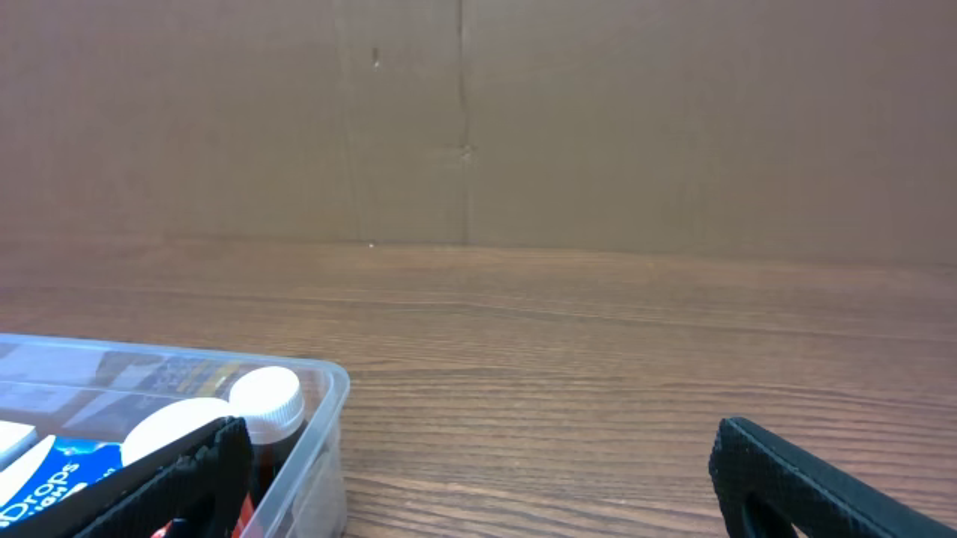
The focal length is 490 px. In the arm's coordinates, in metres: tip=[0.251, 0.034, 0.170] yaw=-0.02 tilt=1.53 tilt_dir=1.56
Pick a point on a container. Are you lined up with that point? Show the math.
Container: at (84, 387)
Where the gripper would land if lowered vertically: below the picture
Offset right in the picture: about -0.242 m
Offset up in the picture: about 0.157 m
Picture right, in the arm's axes = (cos(yaw), sin(yaw)) = (cos(-0.02), sin(-0.02)) = (1.000, -0.020)
Picture up, in the arm's axes = (-sin(yaw), cos(yaw)) = (0.020, 1.000)
Move = offset right * picture right + offset up * picture up = -0.242 * (1.000, -0.020) + 0.157 * (0.020, 1.000) = (-0.239, 0.162) m
Target = tip + move = (0.251, 0.034) + (-0.239, 0.162) = (0.012, 0.196) m
Length of the move = sqrt((-0.239)^2 + 0.162^2) = 0.289 m
Lined up (within 0.02 m)? 0.289 >= 0.02, so no
